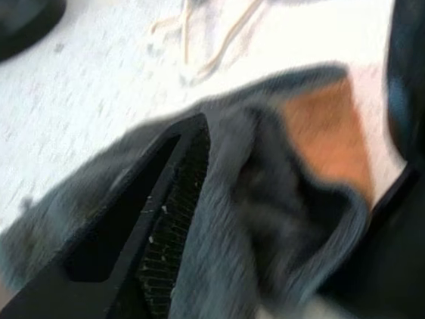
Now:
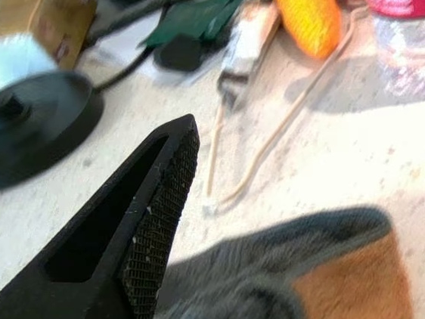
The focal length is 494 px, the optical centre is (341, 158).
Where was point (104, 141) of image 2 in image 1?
[73, 30]
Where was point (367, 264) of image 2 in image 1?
[330, 101]
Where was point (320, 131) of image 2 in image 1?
[279, 19]
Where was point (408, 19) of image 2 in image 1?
out of view
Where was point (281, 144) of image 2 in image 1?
[246, 28]
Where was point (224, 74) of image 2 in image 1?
out of view
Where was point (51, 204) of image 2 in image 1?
[30, 81]
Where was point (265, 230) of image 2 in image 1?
[240, 88]
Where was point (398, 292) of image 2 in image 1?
[354, 124]
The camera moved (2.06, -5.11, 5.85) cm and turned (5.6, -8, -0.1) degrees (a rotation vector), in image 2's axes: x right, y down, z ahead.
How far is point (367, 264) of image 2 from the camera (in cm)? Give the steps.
Same point in image 1: (330, 101)
Lens distortion: small
Without the rotation = (330, 101) rotated by (-5.6, 8, 0.1) degrees = (399, 149)
Disparity in y = 149 - 264 = -115 px
Pixels from centre = 149 - 158 = -9 px
Depth = (focal length · move down - pixels from centre · move ahead) / disparity = (494 · (-5.11) - (-9) · 5.85) / (-115) = (-2524.34 - (-52.65)) / (-115) = -2471.69 / (-115) = 21.5 cm
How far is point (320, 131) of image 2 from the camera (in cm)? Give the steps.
Same point in image 1: (279, 19)
Lens distortion: small
Without the rotation = (279, 19) rotated by (-5.6, 8, 0.1) degrees = (349, 71)
Disparity in y = 71 - 131 = -60 px
Pixels from centre = 71 - 158 = -87 px
Depth = (focal length · move down - pixels from centre · move ahead) / disparity = (494 · (-5.11) - (-87) · 5.85) / (-60) = (-2524.34 - (-508.95)) / (-60) = -2015.39 / (-60) = 33.6 cm
